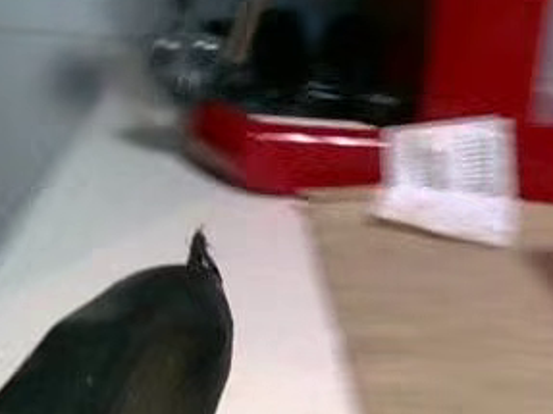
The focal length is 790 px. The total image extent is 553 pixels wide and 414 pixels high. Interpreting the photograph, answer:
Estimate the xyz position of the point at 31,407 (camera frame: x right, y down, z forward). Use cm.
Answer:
(-2.0, 1.7, 6.8)

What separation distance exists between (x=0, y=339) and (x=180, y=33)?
221mm

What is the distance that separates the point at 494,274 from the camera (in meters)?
0.350

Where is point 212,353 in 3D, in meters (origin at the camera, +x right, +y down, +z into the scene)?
(-0.007, 0.018, 0.097)

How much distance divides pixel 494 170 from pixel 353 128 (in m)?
0.082

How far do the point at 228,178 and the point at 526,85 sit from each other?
0.174 m

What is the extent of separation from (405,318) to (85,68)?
0.390 m

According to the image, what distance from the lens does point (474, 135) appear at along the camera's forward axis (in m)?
0.424

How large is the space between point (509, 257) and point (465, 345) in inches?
3.65

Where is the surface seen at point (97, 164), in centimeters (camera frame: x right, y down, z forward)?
(-9.8, -2.3, 46.5)

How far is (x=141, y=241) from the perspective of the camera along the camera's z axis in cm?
36.8

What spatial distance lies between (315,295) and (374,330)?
0.035 m

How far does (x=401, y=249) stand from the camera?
0.370 metres

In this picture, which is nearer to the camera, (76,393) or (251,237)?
(76,393)

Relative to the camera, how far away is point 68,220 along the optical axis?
389mm

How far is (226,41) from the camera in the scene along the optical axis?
44.2 centimetres

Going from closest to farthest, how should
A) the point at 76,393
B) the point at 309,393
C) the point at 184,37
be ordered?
the point at 76,393 → the point at 309,393 → the point at 184,37

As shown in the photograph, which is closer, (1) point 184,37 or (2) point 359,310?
(2) point 359,310

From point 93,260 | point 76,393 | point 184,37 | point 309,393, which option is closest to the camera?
point 76,393

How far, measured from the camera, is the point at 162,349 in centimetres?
8.1

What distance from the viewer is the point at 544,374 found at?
270 mm

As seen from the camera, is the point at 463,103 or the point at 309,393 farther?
the point at 463,103

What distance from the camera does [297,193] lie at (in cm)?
42.3
